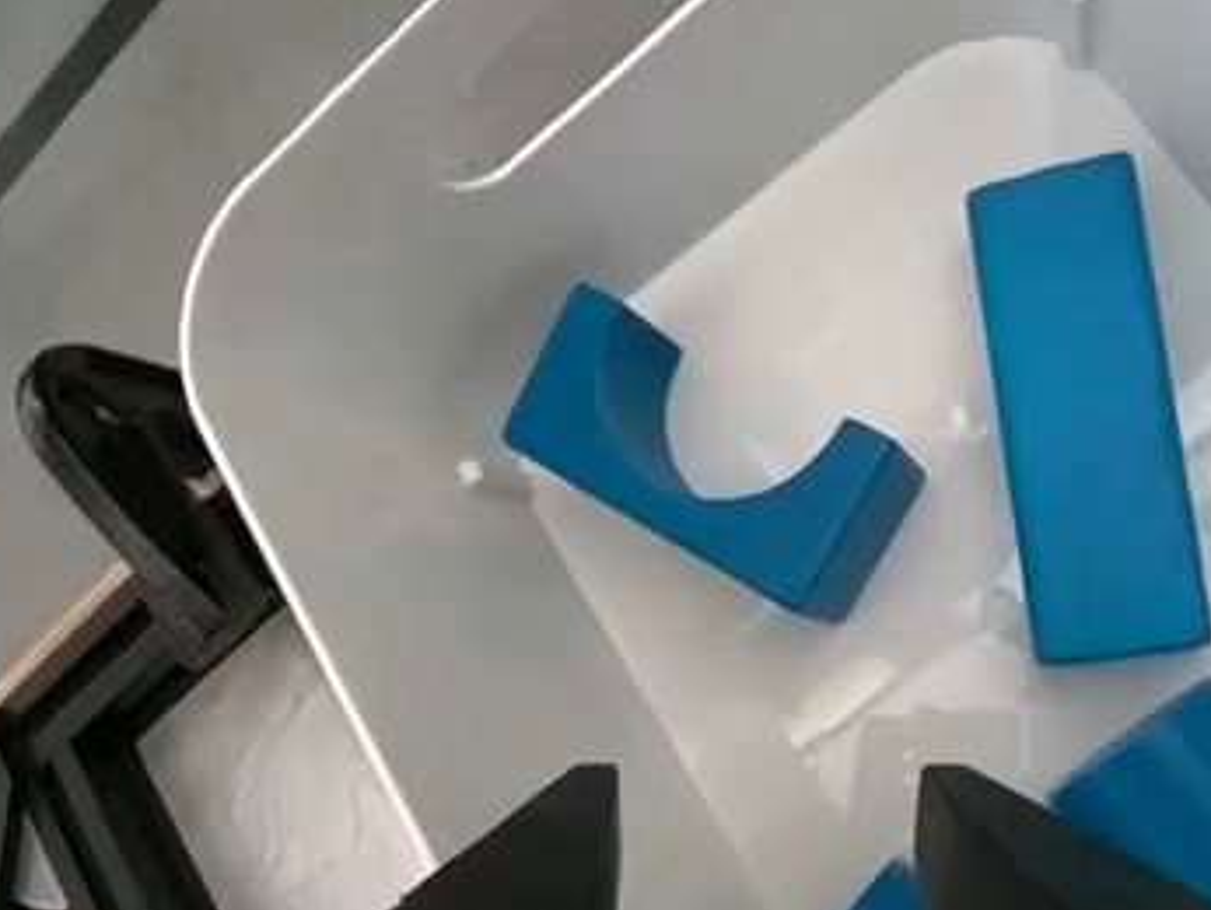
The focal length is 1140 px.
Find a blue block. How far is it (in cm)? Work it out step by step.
Position in the image: (1062, 253)
Opposite edges: (1044, 173), (1126, 656)
Span in the image = sqrt((1126 - 1044)^2 + (656 - 173)^2) = 490 px
Actual span: about 7.6 cm
Distance from the camera = focal length * actual span / span in the image = 1140 * 7.6 / 490 = 17.7 cm
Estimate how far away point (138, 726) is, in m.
0.263
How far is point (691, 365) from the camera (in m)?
0.212
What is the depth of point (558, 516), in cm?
22.1
